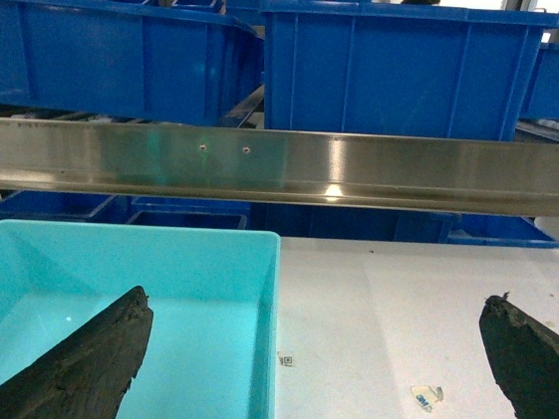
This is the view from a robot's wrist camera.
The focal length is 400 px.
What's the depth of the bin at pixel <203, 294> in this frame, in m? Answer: I'd say 0.474 metres.
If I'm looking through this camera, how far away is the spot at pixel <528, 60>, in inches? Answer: Roughly 18.5 inches.
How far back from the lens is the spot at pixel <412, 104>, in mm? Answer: Depth: 503 millimetres.
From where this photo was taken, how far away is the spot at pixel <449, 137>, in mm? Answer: 521 millimetres, roughly.
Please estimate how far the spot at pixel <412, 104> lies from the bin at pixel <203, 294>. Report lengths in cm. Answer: I'd say 34.6 centimetres.
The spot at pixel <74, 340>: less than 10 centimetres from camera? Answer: Yes
